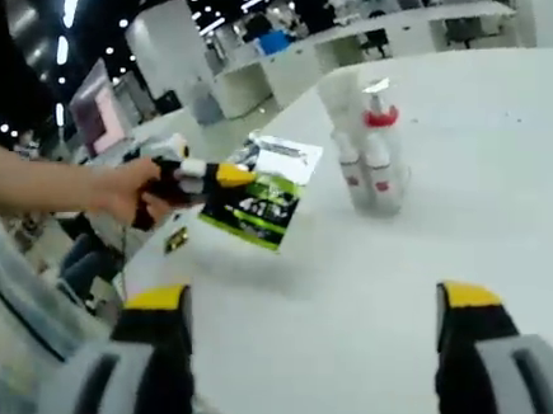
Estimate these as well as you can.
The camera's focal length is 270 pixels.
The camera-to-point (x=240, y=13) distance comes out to 4.46 m.
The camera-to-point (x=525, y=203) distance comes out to 0.23 m.
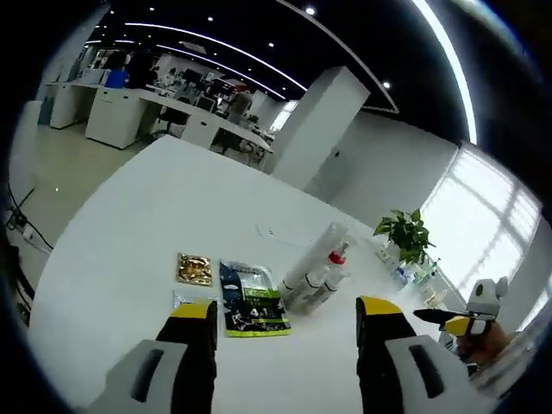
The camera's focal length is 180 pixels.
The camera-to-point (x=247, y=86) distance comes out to 4.67 m.
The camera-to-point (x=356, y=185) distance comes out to 2.91 m.
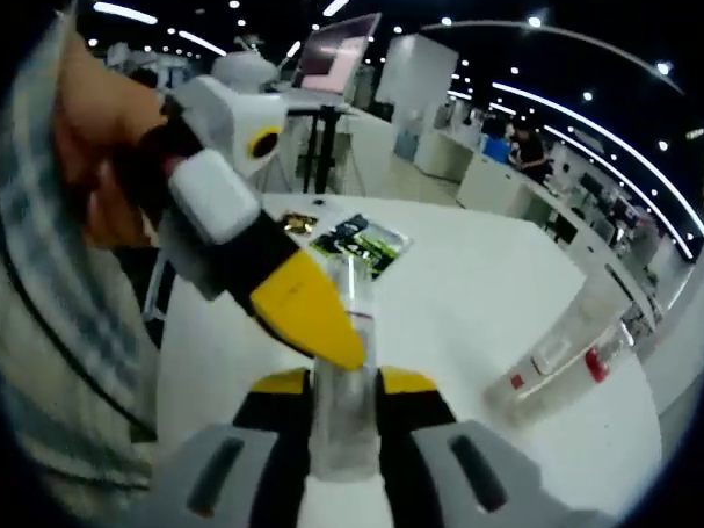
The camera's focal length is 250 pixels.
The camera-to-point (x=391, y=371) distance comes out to 0.11 m.
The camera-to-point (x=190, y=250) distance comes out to 0.08 m.
